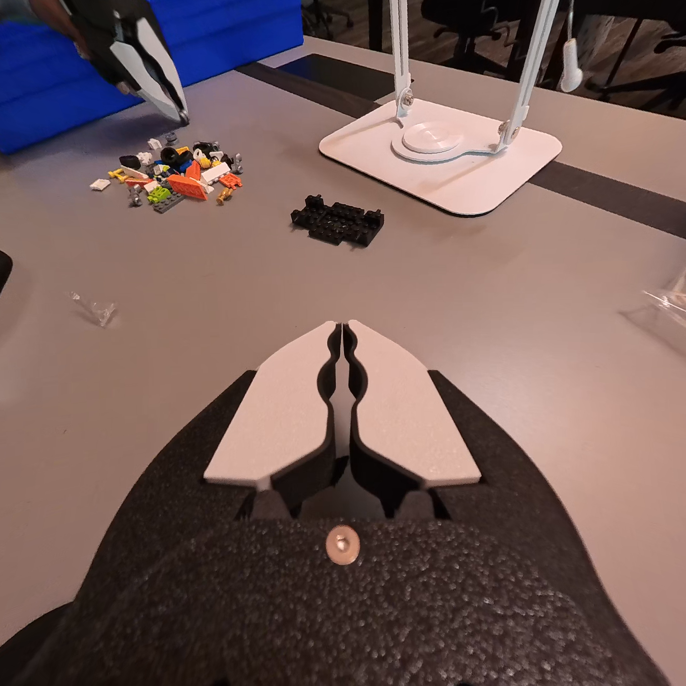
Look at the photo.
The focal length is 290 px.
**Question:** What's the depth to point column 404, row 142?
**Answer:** 31.3 cm

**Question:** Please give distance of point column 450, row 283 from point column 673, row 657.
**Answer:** 20.3 cm

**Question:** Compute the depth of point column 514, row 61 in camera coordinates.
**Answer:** 145.0 cm

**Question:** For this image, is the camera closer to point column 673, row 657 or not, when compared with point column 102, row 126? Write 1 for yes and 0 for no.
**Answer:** 1

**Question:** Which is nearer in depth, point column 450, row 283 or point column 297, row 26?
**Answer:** Point column 450, row 283

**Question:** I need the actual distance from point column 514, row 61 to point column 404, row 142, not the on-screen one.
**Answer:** 183.6 cm

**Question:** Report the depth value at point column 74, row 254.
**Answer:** 28.4 cm

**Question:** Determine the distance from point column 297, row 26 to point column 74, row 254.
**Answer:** 60.6 cm

